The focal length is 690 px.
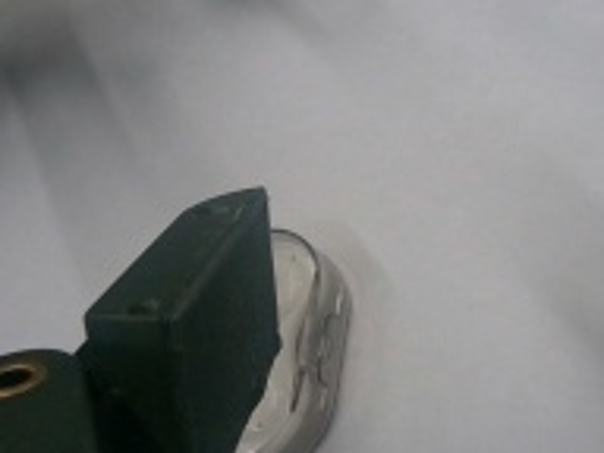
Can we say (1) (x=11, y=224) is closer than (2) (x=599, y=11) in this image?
No

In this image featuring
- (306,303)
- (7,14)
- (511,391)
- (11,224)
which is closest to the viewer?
(511,391)

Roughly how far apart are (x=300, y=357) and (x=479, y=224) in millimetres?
58

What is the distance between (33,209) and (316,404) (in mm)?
169

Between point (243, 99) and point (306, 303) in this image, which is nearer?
point (306, 303)

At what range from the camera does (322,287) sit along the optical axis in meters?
0.17

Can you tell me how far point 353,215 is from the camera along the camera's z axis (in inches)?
7.97

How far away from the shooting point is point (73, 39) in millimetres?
342

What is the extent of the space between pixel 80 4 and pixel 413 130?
21.7 cm

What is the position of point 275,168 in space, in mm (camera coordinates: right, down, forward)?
(-8, -19, 230)

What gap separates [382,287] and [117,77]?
174 mm

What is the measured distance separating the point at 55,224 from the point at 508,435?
194mm

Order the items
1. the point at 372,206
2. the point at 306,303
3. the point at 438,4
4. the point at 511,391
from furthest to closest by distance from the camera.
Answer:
the point at 438,4 → the point at 372,206 → the point at 306,303 → the point at 511,391

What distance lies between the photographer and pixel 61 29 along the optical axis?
35.2cm

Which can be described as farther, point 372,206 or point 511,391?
point 372,206

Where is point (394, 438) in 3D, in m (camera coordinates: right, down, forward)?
(0.022, 0.051, 0.162)

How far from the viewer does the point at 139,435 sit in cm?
6.9

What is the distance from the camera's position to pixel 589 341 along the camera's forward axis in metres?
0.15

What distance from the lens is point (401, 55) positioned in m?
0.23

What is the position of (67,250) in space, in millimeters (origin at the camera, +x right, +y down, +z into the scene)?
(-81, 9, 265)

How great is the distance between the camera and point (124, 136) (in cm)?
28.3

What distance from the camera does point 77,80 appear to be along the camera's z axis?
32.3 cm

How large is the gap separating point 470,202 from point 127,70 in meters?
0.18
